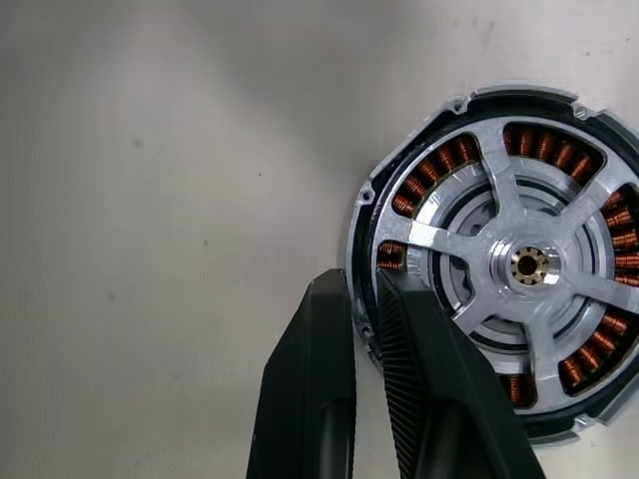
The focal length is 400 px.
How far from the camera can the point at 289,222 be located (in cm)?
11.9

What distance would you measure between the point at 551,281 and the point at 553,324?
12mm

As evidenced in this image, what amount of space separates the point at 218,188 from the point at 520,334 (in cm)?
9.3

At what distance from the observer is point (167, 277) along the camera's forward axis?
0.109m

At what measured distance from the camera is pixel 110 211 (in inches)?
4.23

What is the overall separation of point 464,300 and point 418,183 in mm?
34

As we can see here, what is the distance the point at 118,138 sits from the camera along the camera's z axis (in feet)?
0.358

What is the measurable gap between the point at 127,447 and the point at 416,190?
4.03 inches

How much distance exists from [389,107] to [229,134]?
0.054 meters

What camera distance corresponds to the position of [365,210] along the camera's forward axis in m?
0.111

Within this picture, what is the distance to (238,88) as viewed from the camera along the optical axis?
4.64 inches

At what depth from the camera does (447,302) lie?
10.7cm

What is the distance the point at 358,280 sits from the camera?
10.9 cm

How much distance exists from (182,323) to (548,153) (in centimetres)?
11.2

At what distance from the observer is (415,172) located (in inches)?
4.30

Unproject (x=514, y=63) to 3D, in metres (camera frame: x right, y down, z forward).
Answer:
(0.073, -0.064, 0.143)

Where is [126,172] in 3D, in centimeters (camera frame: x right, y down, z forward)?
(-5.2, -1.8, 10.9)

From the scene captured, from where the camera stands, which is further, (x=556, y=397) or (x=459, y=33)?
(x=459, y=33)

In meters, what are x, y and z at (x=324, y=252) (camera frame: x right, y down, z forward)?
(0.003, 0.005, 0.121)
